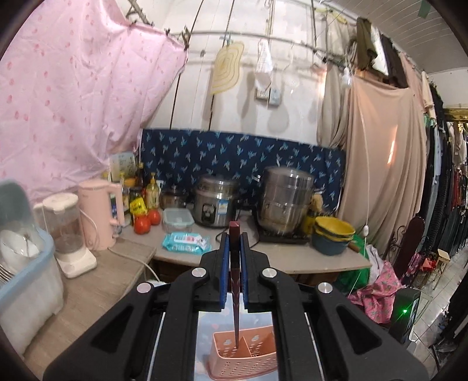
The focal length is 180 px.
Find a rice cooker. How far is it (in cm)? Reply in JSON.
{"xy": [215, 207], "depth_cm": 89.8}
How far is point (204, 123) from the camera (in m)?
1.186
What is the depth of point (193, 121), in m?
1.180
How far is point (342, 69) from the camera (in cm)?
92.7
